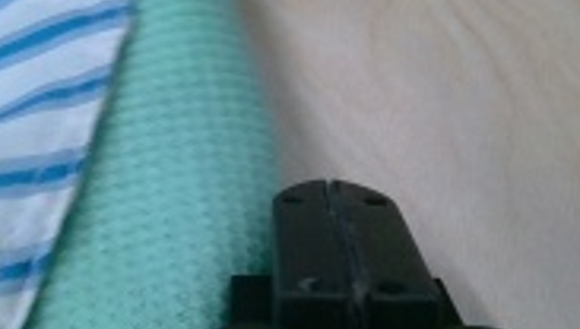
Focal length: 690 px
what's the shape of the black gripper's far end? Rounded, with a slit down the middle
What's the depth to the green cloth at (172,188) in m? 0.088 m
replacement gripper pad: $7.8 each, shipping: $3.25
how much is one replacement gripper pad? $7.8
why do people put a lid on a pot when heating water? The lid traps heat and steam, so the water boils faster.
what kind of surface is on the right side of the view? A pale wood-grain surface
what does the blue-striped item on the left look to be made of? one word Fabric
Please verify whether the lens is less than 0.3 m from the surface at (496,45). yes
